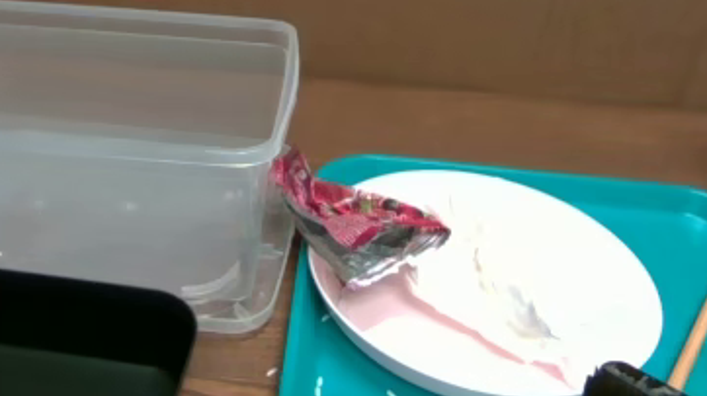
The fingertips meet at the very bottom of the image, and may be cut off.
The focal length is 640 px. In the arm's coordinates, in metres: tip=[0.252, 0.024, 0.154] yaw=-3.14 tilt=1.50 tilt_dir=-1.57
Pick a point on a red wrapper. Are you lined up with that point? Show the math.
Red wrapper: pixel (368, 231)
Going straight down, the gripper lands: below the picture
Error right in the picture ~ 0.047 m
Error up in the picture ~ 0.188 m
Picture right, in the arm's axes = (cos(yaw), sin(yaw)) = (cos(-3.14), sin(-3.14)) = (-1.000, -0.002)
Picture up, in the arm's axes = (-sin(yaw), cos(yaw)) = (0.002, -1.000)
Move = error right * picture right + error up * picture up = 0.047 * (-1.000, -0.002) + 0.188 * (0.002, -1.000) = (-0.047, -0.188) m
Target = tip + move = (0.252, 0.024) + (-0.047, -0.188) = (0.205, -0.164) m
Length of the move = sqrt((-0.047)**2 + (-0.188)**2) = 0.194 m
Lined up (within 0.02 m)? 0.194 >= 0.02, so no
